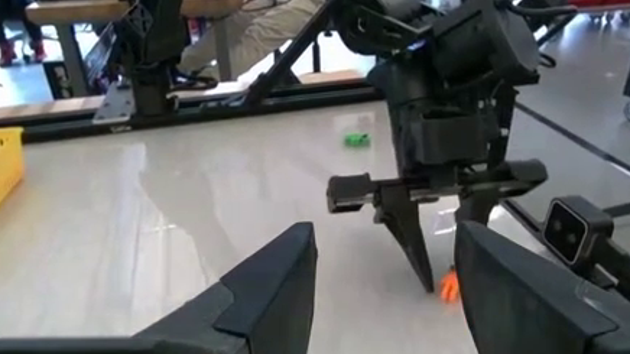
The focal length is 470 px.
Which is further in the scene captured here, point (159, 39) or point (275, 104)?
point (275, 104)

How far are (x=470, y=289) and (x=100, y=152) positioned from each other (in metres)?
0.635

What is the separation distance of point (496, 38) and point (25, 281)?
43.1cm

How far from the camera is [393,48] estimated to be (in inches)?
14.42

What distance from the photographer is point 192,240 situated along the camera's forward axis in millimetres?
466

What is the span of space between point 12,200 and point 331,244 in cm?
36.4

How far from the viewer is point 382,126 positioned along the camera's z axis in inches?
27.23

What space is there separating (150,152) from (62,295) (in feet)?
0.883

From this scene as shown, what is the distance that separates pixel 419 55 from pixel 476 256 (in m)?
0.293

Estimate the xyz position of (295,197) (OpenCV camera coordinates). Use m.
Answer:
(-0.021, 0.022, 0.530)

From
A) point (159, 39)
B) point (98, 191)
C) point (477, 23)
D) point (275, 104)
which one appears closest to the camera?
point (477, 23)

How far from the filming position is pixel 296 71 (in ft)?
2.777

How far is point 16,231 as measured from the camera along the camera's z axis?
1.587 ft

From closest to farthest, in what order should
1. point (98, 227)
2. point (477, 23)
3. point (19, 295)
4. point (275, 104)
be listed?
point (477, 23), point (19, 295), point (98, 227), point (275, 104)

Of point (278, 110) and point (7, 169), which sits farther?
point (278, 110)

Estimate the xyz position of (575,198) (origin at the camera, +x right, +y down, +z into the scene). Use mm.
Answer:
(227, 19, 394)

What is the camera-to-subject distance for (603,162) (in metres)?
1.965

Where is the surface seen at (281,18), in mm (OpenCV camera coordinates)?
(-151, -722, 2115)

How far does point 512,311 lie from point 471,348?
0.295 meters

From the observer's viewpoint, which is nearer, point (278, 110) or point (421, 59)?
point (421, 59)

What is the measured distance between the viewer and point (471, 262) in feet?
0.306

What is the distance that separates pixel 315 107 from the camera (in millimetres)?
759

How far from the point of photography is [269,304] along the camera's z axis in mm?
68
